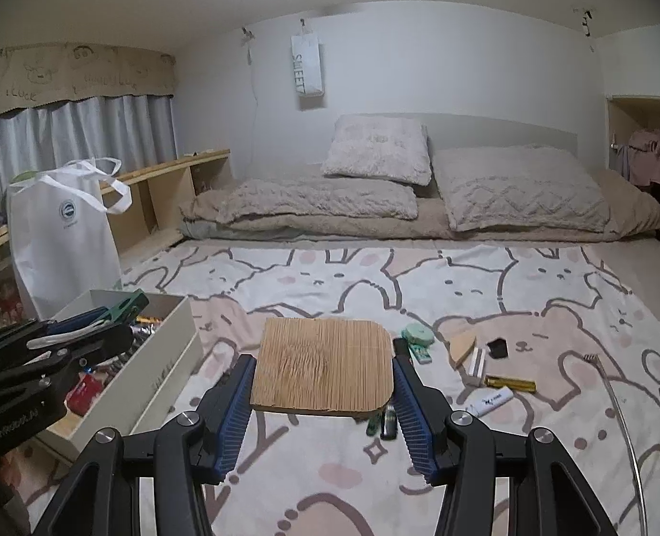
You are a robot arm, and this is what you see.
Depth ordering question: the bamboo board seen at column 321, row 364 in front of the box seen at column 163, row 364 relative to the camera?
yes
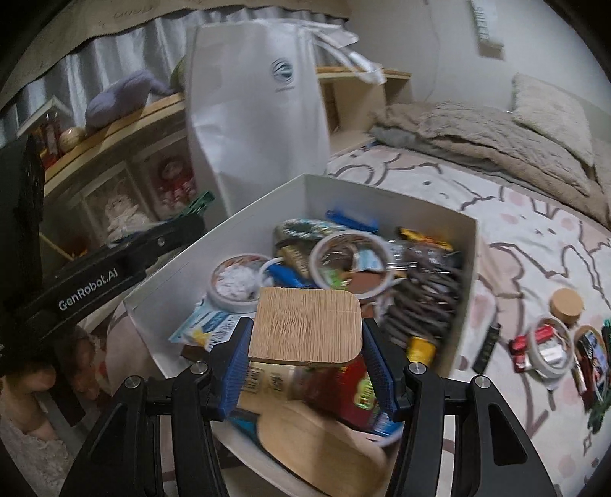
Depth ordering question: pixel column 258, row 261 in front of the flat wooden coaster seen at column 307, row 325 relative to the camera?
no
